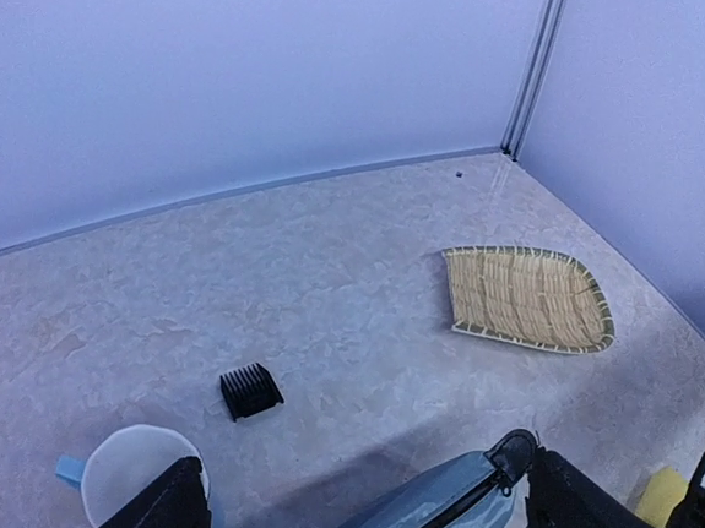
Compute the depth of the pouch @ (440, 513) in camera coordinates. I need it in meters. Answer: approx. 0.230 meters
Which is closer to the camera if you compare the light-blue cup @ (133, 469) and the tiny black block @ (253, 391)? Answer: the light-blue cup
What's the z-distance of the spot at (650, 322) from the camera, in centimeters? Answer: approx. 50.8 centimeters
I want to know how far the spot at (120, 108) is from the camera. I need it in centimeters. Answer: approx. 47.0 centimeters
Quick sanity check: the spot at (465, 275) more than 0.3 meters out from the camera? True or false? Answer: true
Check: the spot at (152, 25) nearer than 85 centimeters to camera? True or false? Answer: true
